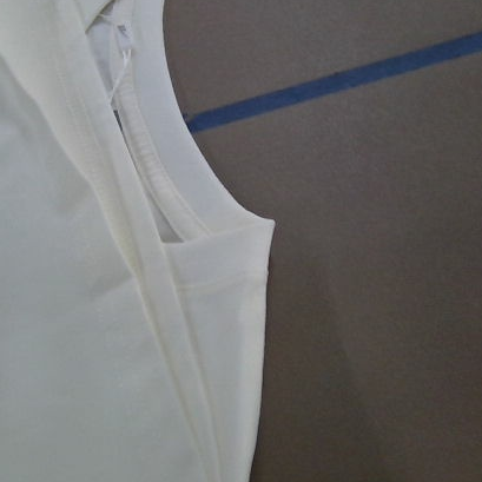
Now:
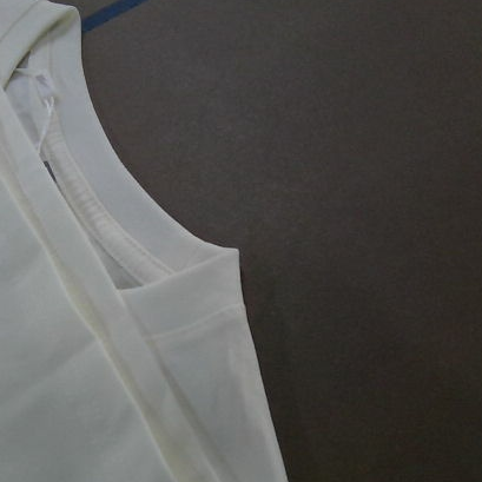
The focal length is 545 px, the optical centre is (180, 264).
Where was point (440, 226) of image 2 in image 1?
out of view
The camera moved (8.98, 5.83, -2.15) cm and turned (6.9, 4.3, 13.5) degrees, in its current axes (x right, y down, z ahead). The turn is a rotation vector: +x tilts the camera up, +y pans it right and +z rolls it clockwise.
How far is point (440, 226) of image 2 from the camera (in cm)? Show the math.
In image 1: out of view, so can't triangulate
Estimated depth: about 19.4 cm
